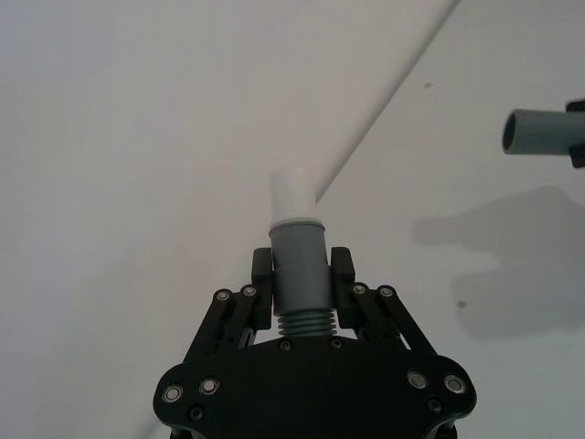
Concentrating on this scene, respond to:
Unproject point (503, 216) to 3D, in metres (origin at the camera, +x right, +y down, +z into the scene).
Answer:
(0.193, -0.004, 0.327)

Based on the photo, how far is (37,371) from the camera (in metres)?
0.31

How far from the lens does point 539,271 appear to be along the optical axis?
0.29 metres

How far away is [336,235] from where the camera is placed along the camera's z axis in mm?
364

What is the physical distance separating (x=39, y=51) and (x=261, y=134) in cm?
26.3

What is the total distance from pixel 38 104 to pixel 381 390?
0.43 metres

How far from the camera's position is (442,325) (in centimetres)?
28.5

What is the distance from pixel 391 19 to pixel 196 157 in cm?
28.6

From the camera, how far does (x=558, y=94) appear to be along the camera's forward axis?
0.38m

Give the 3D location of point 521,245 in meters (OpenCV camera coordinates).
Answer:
(0.195, 0.021, 0.303)

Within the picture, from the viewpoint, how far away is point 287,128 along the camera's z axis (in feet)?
1.24

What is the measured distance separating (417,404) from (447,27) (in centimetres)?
46.8

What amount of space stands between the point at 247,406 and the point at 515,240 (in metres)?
0.30

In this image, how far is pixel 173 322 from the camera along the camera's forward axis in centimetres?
31.9

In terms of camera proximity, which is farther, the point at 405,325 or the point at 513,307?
the point at 513,307

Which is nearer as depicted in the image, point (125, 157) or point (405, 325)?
point (405, 325)

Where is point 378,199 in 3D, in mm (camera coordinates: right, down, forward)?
(92, -22, 378)

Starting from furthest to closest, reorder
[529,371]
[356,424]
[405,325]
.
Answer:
[529,371] > [405,325] > [356,424]

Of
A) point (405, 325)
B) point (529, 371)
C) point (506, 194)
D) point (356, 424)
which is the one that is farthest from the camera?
point (506, 194)

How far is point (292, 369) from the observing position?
10.5 cm

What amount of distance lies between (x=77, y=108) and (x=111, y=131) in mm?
47

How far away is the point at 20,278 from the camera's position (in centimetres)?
32.9
